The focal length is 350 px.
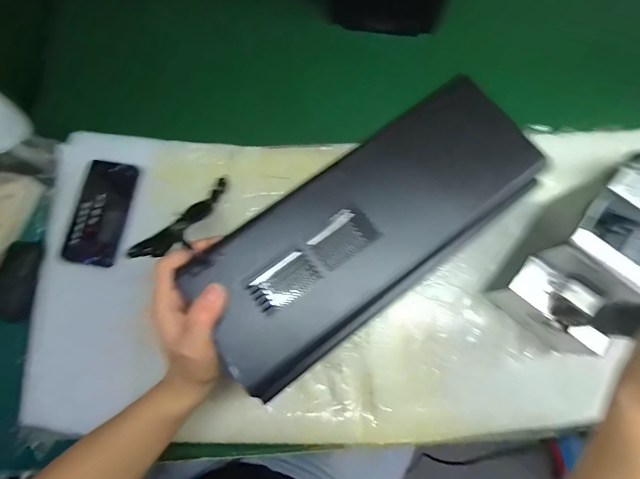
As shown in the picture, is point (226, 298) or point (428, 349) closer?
point (226, 298)

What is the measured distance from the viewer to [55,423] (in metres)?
0.448

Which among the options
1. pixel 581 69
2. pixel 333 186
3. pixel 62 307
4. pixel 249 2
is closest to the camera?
pixel 333 186

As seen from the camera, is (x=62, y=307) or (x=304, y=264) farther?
(x=62, y=307)

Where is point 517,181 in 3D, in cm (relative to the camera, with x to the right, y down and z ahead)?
(18.8, -5.5, 33.3)

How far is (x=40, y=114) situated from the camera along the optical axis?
682 mm

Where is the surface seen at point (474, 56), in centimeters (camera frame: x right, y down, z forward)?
(31.4, -37.2, 71.2)

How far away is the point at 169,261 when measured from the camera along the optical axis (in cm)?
31.0

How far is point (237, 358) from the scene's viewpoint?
0.960 feet

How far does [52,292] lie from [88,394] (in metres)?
0.143

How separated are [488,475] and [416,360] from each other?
2.541ft

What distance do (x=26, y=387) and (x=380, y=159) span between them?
1.738 feet

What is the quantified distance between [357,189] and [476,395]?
34.5 cm

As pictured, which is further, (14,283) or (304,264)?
(14,283)

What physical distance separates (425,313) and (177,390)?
0.322 metres

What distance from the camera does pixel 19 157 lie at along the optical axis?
1.579 feet

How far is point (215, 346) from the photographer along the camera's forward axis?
0.294m

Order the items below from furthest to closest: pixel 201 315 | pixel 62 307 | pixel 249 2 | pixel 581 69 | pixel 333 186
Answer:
1. pixel 249 2
2. pixel 581 69
3. pixel 62 307
4. pixel 333 186
5. pixel 201 315

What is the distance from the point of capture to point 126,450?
12.76 inches

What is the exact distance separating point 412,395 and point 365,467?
6.99 inches

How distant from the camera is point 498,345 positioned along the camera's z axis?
487 millimetres

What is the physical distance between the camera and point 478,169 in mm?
338

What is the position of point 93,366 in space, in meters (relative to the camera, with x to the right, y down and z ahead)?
(-0.302, 0.169, 0.467)
